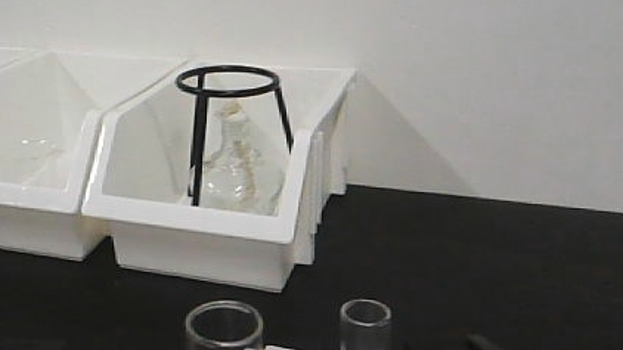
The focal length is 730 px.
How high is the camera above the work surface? 10.7 inches.
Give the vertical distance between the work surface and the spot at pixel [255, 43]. 5.0 inches.
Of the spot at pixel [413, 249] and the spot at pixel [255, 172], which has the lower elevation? The spot at pixel [413, 249].
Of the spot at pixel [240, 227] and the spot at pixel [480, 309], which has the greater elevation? The spot at pixel [240, 227].
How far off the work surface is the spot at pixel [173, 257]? 0.7 inches.
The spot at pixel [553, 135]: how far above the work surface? 2.5 inches.
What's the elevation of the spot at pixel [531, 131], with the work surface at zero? 2.5 inches.
